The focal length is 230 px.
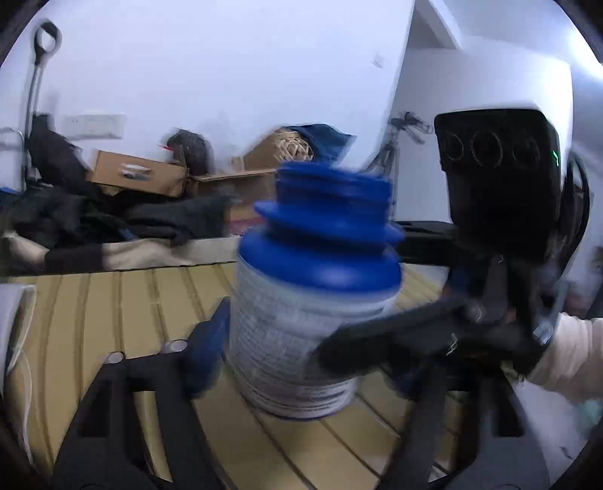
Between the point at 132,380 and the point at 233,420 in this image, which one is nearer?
the point at 132,380

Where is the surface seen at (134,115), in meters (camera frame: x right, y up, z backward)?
(-0.560, 0.422, -0.549)

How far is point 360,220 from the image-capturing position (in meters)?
0.06

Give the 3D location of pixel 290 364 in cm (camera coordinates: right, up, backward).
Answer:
(-0.3, -3.8, -6.3)

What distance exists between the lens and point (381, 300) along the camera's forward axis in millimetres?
63

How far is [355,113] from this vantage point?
1.09m

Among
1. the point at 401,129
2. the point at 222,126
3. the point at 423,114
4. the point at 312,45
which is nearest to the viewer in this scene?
the point at 222,126

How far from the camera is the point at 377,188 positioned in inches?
2.52

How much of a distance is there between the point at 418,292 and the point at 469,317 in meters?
0.50

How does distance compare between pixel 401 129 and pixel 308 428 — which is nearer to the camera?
pixel 308 428

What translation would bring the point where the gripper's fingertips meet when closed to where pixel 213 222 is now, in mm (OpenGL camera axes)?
(-158, 68, -275)

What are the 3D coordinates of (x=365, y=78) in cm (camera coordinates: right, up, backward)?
(36.7, 90.1, -102.8)

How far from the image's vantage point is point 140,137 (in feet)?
1.97

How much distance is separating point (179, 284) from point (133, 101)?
0.68 m

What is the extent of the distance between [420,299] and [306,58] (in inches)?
40.37

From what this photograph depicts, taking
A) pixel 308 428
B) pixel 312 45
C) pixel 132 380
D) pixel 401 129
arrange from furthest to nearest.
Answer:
pixel 401 129 > pixel 312 45 > pixel 308 428 > pixel 132 380

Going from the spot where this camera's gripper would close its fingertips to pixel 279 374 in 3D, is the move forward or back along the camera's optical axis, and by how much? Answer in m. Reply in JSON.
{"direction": "back", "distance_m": 0.065}

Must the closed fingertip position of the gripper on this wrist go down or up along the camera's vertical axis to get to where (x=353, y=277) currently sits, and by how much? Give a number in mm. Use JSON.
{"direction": "up", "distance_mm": 25}

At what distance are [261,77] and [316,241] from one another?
3.102 feet

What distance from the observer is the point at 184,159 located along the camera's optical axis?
541 millimetres

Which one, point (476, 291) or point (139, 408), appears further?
point (139, 408)

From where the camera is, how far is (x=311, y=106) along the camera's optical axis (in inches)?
36.39

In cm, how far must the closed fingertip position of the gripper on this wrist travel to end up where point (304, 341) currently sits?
7.1

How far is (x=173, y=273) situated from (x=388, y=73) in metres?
1.55

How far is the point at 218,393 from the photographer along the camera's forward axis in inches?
7.34

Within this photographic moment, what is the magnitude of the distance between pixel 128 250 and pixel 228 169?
54.4cm

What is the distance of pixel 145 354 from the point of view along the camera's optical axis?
0.19m
